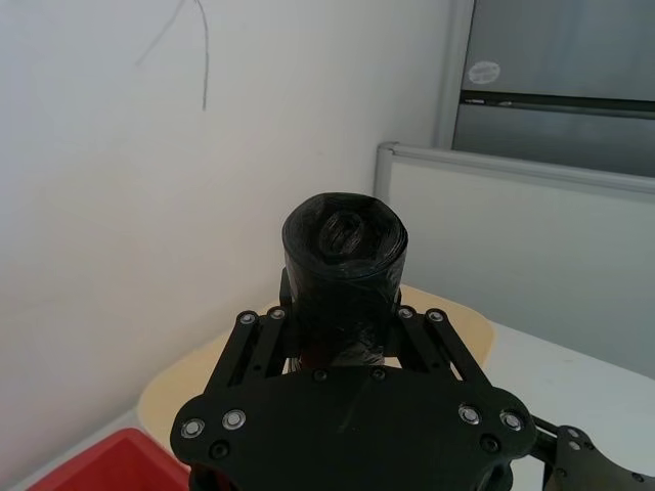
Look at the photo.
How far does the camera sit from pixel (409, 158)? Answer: Close to 77.4 centimeters.
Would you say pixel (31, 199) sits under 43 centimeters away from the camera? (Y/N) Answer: Y
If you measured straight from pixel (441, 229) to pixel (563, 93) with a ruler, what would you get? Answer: My estimate is 45.0 centimeters.
